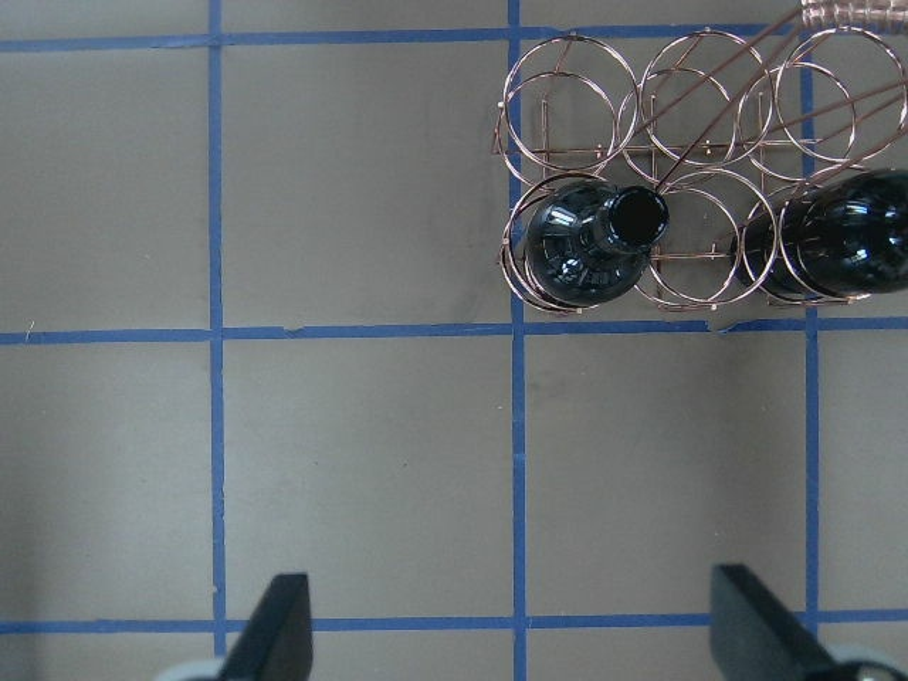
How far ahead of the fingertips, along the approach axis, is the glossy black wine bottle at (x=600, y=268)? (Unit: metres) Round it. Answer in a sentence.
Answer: Along where the gripper points, the separation between its tips and the glossy black wine bottle at (x=600, y=268) is 0.20 m.
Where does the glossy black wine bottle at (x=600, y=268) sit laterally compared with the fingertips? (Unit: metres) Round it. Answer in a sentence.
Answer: Measured left/right from the fingertips, the glossy black wine bottle at (x=600, y=268) sits 0.06 m to the right.
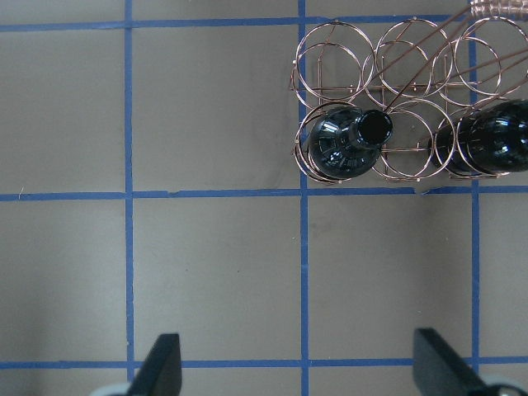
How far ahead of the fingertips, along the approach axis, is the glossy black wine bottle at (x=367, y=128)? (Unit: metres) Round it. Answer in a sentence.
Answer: Along where the gripper points, the separation between its tips and the glossy black wine bottle at (x=367, y=128) is 0.13 m.
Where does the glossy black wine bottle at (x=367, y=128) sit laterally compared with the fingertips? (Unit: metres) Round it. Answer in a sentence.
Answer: Measured left/right from the fingertips, the glossy black wine bottle at (x=367, y=128) sits 0.06 m to the right.
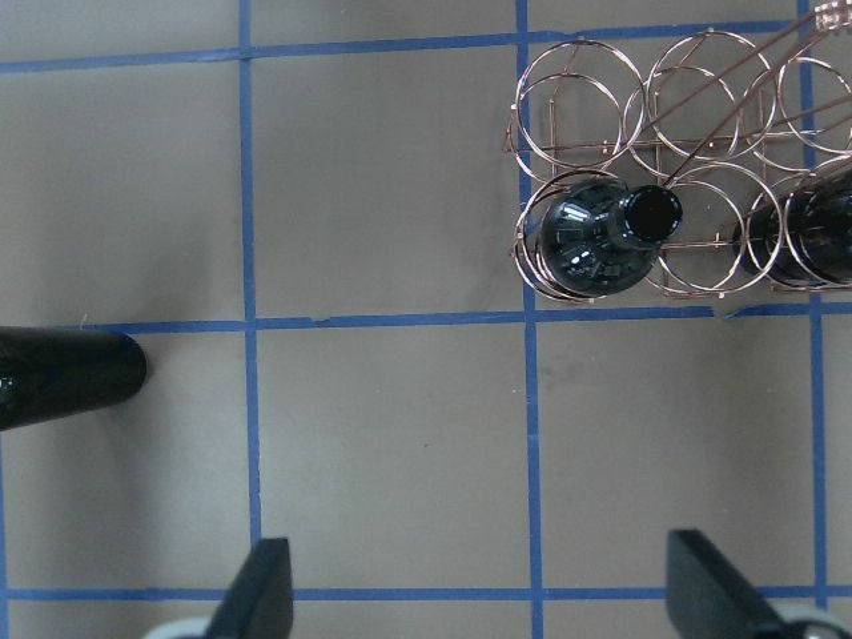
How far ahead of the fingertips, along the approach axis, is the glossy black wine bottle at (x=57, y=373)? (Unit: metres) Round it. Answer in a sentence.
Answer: Along where the gripper points, the separation between its tips and the glossy black wine bottle at (x=57, y=373) is 0.27 m.
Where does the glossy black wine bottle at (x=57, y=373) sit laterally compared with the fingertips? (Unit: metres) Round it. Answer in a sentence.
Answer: Measured left/right from the fingertips, the glossy black wine bottle at (x=57, y=373) sits 0.27 m to the left.
